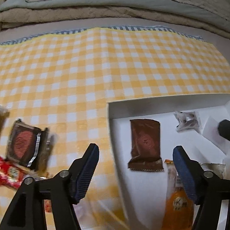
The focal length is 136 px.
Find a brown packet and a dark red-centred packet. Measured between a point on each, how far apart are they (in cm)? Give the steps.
Brown packet: pixel (146, 145), depth ~ 19.5 cm
Dark red-centred packet: pixel (23, 145), depth ~ 14.0 cm
Offset across the image ~ 17.4 cm
Depth offset = 19.5 - 14.0 = 5.5 cm
Distance = sqrt(offset across the image**2 + depth offset**2) = sqrt(17.4**2 + 5.5**2) = 18.2 cm
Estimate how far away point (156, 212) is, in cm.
15.0
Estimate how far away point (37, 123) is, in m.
0.19
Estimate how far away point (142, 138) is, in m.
0.20
